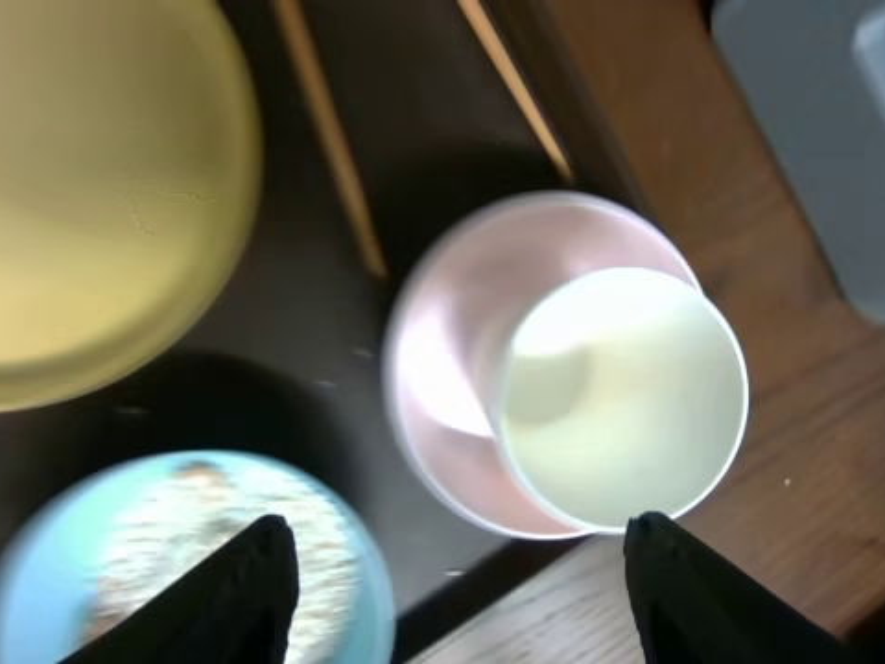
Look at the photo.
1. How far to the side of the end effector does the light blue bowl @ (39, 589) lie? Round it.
5 in left
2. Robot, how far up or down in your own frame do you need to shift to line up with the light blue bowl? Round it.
4 in down
